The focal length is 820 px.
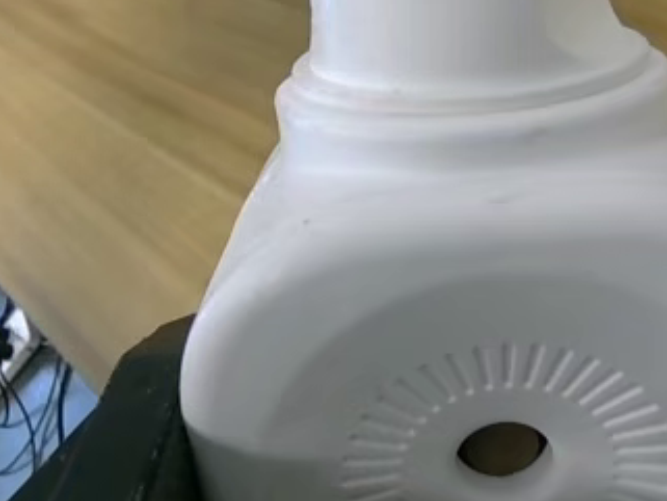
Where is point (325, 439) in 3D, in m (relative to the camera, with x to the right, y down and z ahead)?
(-0.001, 0.016, 0.068)

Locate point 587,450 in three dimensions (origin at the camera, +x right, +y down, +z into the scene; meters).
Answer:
(0.022, 0.017, 0.068)

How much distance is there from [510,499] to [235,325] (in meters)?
0.03

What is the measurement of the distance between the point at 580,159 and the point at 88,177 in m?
0.35

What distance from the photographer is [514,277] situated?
0.06 metres

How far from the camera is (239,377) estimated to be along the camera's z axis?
0.217ft

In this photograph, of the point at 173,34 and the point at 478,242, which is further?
the point at 173,34

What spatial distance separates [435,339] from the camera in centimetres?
6.5

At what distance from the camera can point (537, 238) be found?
0.197 ft

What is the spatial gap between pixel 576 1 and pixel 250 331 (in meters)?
0.04

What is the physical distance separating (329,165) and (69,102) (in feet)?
1.25

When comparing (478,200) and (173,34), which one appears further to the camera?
(173,34)

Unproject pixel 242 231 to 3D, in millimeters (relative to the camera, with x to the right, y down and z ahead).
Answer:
(-8, -2, 73)

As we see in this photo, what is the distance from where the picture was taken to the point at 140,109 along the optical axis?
0.38 m

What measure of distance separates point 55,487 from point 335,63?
0.04 m

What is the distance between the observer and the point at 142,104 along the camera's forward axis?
378 millimetres

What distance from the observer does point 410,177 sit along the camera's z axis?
0.06m

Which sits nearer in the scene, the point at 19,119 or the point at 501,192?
the point at 501,192

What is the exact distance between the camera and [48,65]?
44.6 cm

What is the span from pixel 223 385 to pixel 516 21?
37 mm

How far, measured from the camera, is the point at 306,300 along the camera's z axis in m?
0.06
